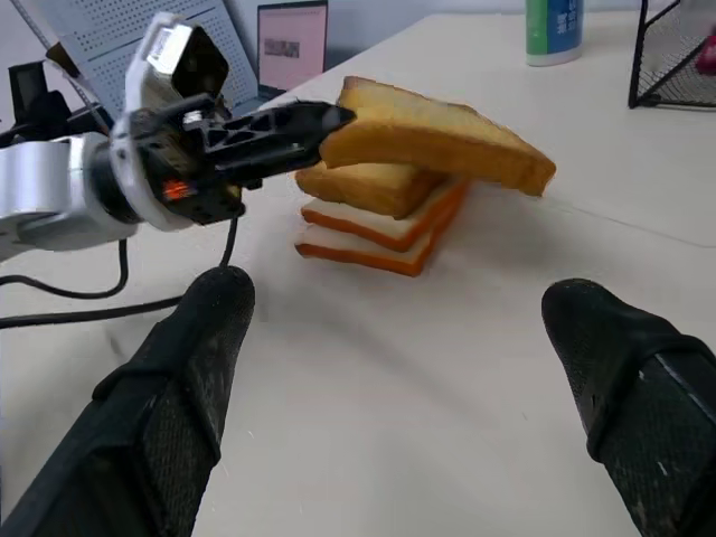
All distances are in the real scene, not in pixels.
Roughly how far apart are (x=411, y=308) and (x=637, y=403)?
0.698 ft

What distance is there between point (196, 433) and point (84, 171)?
0.224 m

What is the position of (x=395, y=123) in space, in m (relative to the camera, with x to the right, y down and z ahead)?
(0.022, -0.077, 0.235)

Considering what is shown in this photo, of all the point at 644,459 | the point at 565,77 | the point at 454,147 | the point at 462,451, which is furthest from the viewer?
the point at 565,77

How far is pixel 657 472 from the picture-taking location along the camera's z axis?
65 mm

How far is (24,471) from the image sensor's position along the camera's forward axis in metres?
0.267

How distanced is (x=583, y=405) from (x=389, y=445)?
0.478 ft

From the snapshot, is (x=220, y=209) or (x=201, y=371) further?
(x=220, y=209)

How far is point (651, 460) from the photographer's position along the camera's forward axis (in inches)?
2.59

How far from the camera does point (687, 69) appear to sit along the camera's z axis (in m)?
0.402

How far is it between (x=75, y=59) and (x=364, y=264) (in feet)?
4.451

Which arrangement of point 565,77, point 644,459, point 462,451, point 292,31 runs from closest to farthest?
point 644,459
point 462,451
point 565,77
point 292,31

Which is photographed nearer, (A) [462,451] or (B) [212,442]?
(B) [212,442]

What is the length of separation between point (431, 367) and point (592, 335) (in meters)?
0.165

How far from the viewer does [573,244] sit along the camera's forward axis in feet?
0.930

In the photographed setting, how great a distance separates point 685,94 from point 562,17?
159 millimetres

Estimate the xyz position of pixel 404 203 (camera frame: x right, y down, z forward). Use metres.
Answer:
(0.036, -0.045, 0.310)

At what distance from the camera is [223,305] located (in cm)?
8.8

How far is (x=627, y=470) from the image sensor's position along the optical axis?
7.2cm

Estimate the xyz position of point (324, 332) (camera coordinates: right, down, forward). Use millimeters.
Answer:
(-19, 42, 286)

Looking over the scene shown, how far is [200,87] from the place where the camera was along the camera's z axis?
10.55 inches

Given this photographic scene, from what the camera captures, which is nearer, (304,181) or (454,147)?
(454,147)

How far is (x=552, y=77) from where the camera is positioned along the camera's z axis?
473mm
